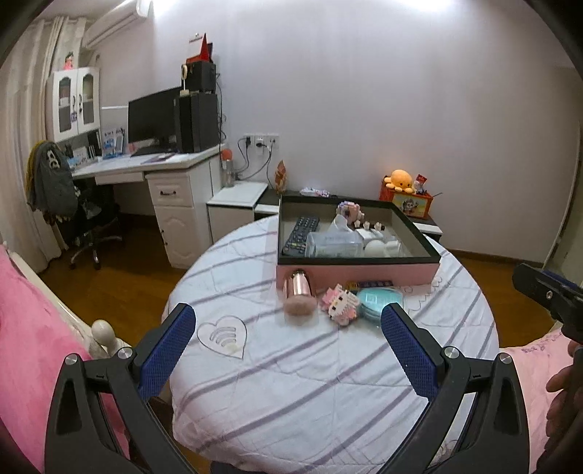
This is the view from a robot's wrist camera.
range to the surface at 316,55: 41.7 in.
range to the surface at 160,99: 45.9 in.
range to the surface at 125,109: 54.0 in.
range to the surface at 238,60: 44.2 in.
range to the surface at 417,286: 13.6 in.
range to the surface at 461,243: 61.2 in.
